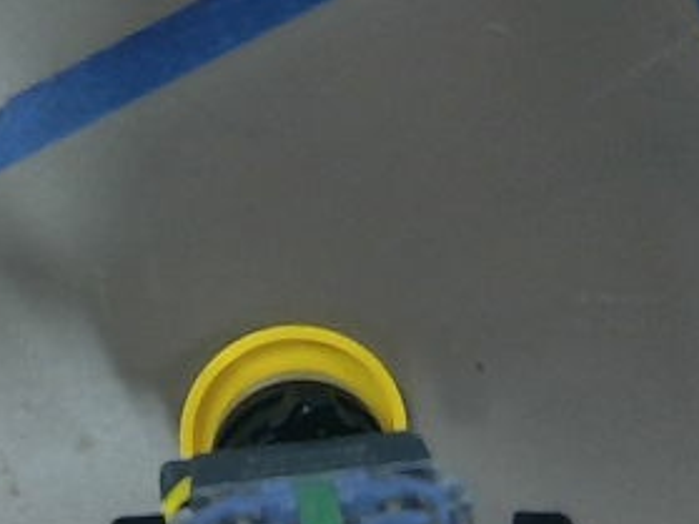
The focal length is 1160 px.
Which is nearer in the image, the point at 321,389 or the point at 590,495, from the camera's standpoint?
the point at 321,389

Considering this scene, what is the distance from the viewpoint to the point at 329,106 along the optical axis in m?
0.20

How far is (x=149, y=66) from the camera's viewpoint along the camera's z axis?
18.9 cm

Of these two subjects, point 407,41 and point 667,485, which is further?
point 667,485

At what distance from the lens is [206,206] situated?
7.71 inches

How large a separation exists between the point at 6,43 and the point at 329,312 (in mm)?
71

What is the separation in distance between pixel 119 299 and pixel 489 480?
0.242ft

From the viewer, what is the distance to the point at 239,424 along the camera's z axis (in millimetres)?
187

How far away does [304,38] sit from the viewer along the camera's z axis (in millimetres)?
191

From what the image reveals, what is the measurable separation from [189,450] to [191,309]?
24mm

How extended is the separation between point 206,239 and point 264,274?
0.46 inches

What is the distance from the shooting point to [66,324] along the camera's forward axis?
197 millimetres

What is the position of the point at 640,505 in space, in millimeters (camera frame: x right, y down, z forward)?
(52, 43, 220)

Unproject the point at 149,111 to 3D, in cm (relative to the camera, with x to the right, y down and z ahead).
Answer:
(-3.3, -2.5, 19.1)

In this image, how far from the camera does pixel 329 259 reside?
0.659 ft

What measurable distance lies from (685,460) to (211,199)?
3.85 inches

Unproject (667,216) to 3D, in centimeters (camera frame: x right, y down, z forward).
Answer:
(5.5, -0.8, 20.7)

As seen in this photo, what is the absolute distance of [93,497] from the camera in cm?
20.6

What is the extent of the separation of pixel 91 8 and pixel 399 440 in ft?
0.28

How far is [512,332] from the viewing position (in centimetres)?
20.9

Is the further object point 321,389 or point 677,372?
point 677,372
